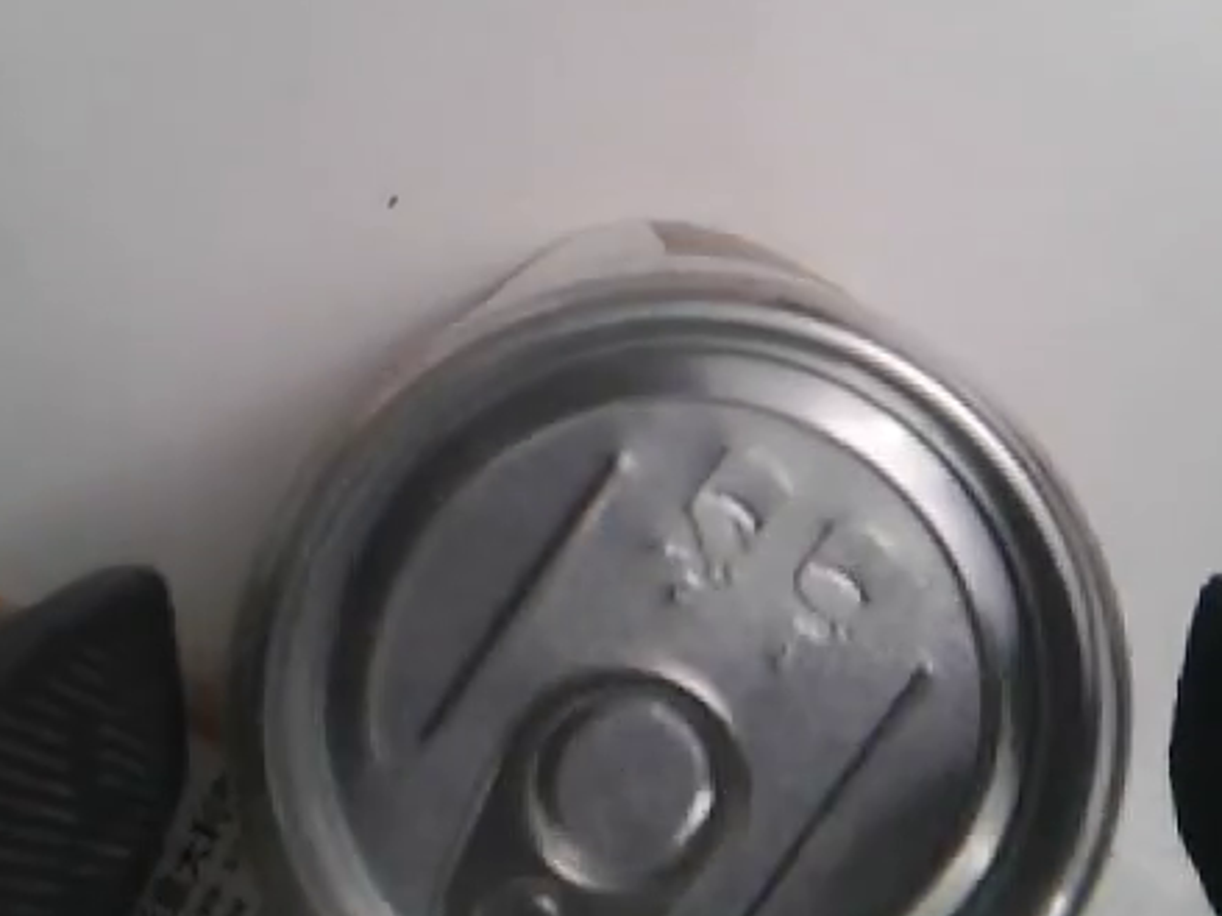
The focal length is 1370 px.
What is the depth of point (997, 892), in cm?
11.4
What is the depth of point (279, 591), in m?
0.11
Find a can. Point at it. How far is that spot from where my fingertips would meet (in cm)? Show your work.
Where the fingertips would meet: at (679, 743), depth ≈ 12.0 cm
Can: at (680, 730), depth ≈ 11.0 cm
Ahead = object depth − fingertip depth = 11.0 − 12.0 = -1.0 cm
Right of the fingertips ≈ 0.0 cm
Down from the fingertips ≈ -0.4 cm
Distance = √(ahead² + right² + down²) = √((-1.0)² + 0.0² + (-0.4)²) = 1.1 cm
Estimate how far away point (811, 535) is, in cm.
10.8
